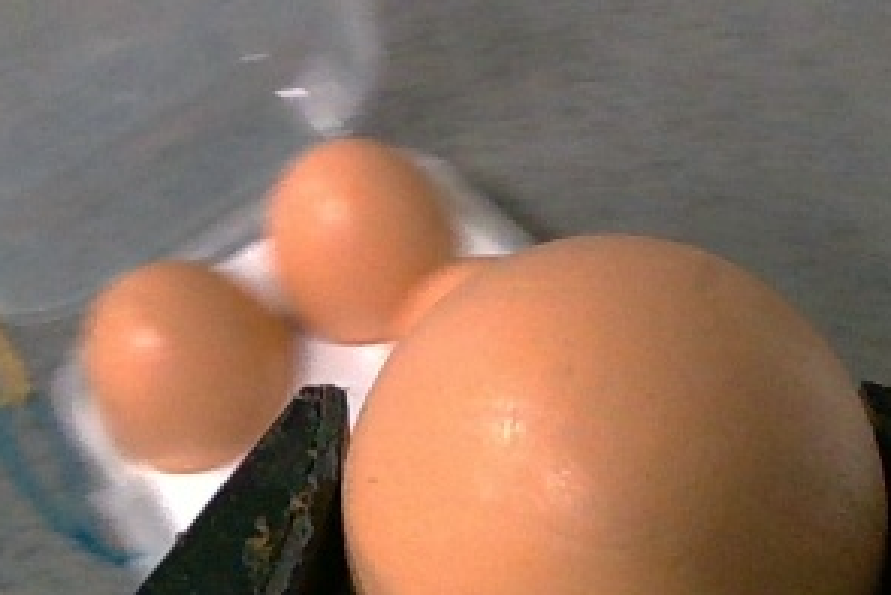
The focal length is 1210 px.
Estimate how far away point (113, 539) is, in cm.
26.6
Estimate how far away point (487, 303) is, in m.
0.087
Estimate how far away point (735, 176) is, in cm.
31.4
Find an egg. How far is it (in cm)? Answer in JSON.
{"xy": [611, 493], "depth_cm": 7.7}
